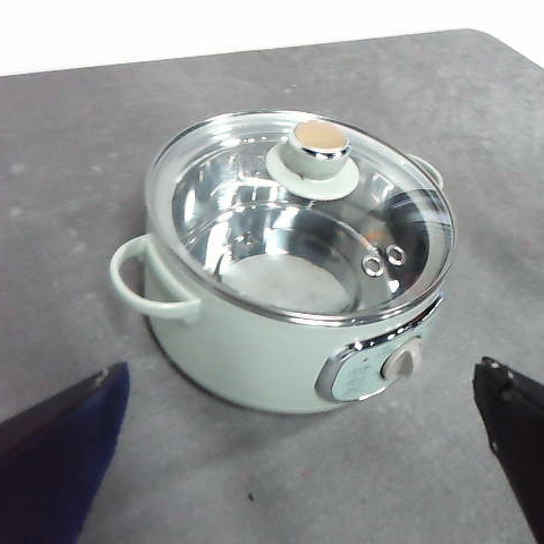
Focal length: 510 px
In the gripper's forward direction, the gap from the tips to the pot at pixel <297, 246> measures 374 millimetres.
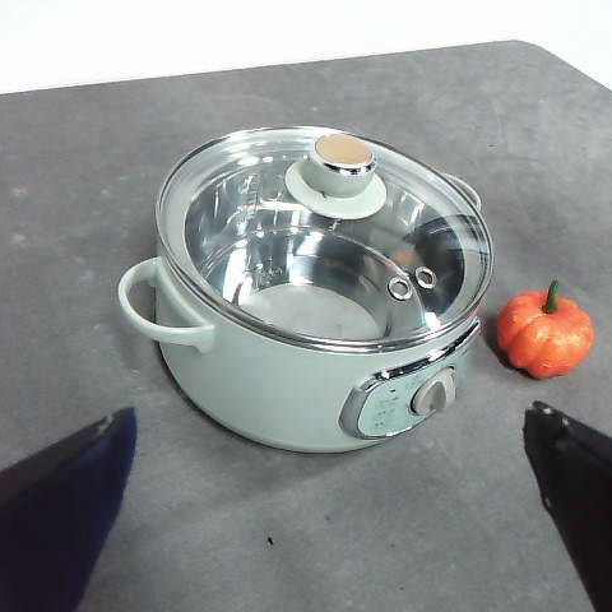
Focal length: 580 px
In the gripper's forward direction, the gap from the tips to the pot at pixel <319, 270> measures 389 millimetres.
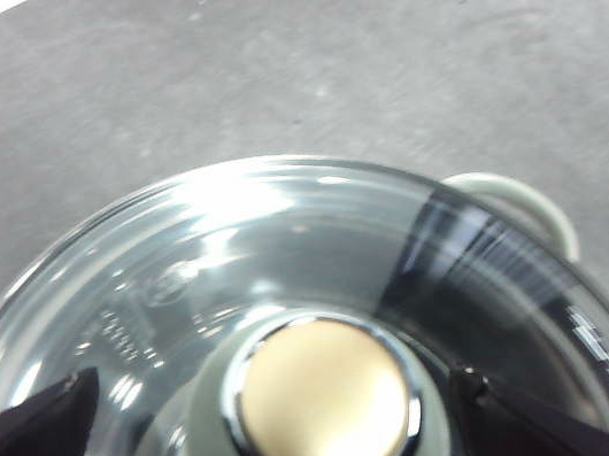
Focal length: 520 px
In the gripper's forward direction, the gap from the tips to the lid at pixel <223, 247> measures 101 millimetres.
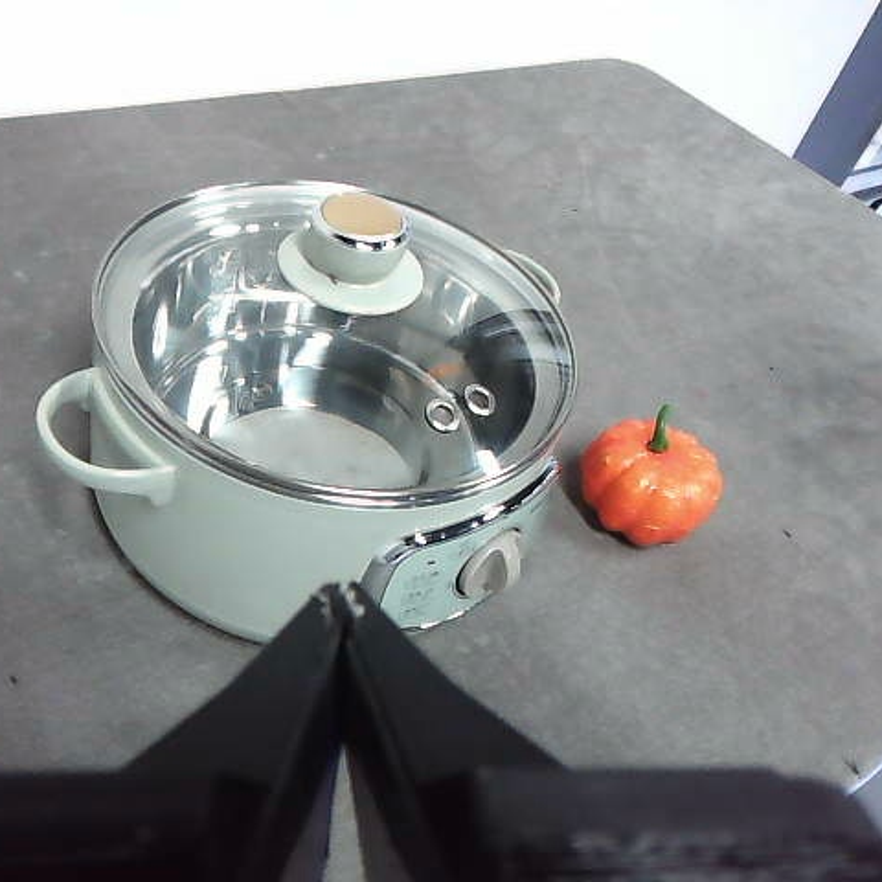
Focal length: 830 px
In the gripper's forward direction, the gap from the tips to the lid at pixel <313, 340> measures 374 millimetres.
